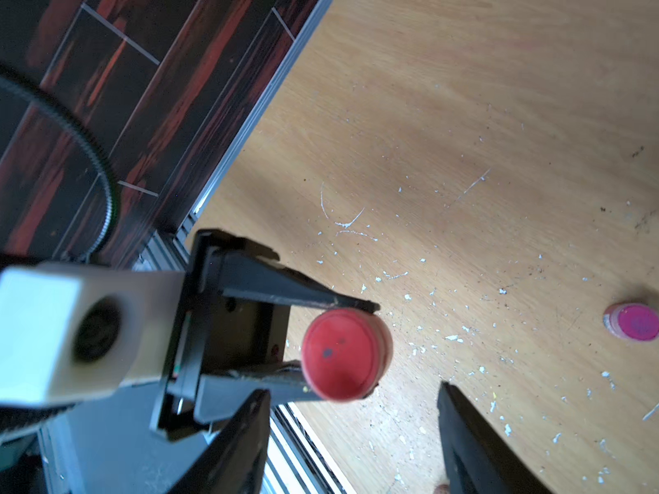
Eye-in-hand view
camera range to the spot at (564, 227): 30.2 centimetres
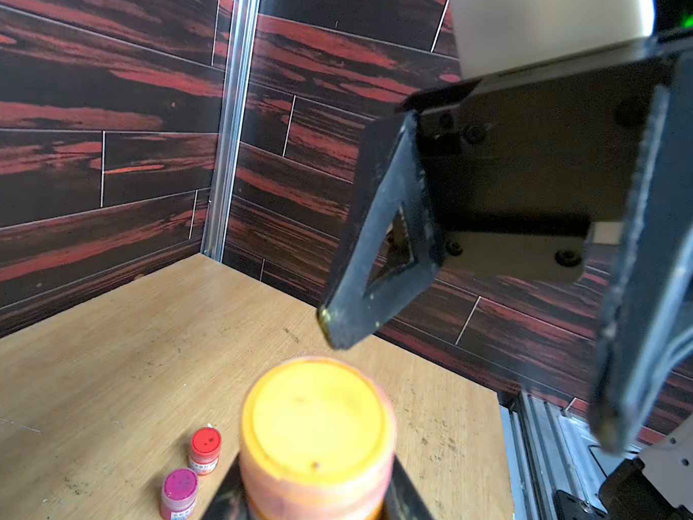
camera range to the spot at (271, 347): 57.0 centimetres
